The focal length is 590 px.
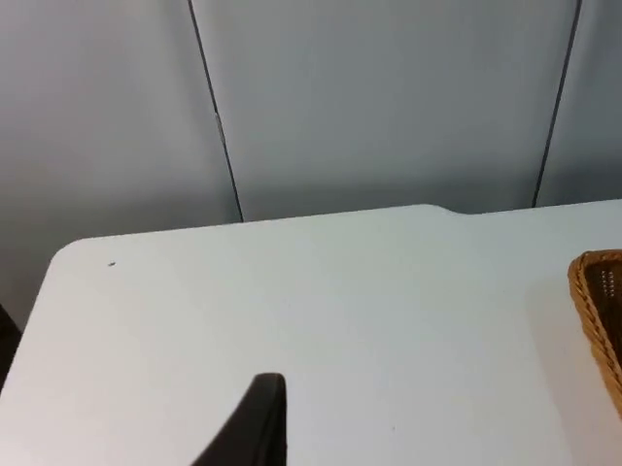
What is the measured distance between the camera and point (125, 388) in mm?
599

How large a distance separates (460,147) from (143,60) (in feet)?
1.27

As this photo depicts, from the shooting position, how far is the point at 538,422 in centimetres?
53.5

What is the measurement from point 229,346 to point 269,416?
0.54 m

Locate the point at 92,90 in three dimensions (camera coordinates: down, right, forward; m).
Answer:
(-0.174, -0.252, 0.684)

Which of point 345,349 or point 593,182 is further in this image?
point 593,182

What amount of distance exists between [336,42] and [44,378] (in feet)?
1.53

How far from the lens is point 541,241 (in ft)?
2.27

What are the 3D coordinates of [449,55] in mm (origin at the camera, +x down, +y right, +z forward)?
(-208, 149, 662)

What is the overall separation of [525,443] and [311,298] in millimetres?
259

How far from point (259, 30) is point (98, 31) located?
0.555ft

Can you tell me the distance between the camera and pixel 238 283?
2.260ft

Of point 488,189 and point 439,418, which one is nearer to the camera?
point 439,418

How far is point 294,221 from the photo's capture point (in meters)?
0.76

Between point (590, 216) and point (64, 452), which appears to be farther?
point (590, 216)

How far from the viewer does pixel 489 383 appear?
22.34 inches

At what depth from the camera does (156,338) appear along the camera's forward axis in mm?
642

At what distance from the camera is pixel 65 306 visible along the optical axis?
69.0 centimetres

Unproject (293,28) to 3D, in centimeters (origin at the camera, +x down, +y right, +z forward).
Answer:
(-22.8, -2.3, 63.6)

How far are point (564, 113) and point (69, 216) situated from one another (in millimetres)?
645

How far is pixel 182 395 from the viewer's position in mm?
587
